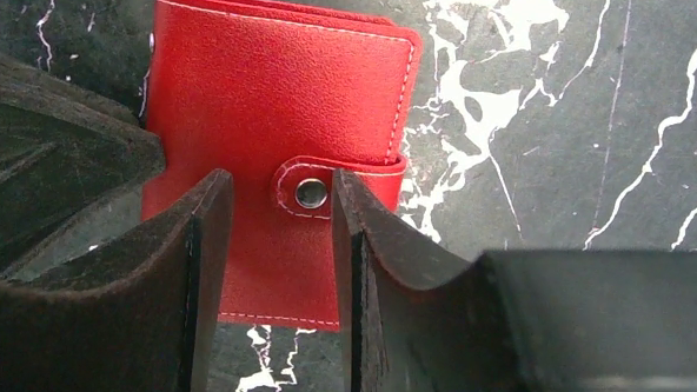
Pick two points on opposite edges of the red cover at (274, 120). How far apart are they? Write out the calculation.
Physical span ≈ 10.4 cm
Edges: (247, 322), (291, 3)
Span in pixels = √((291 - 247)² + (322 - 3)²) = 322 px
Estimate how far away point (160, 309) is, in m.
0.08
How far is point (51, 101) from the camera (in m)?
0.12
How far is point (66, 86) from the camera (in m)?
0.15
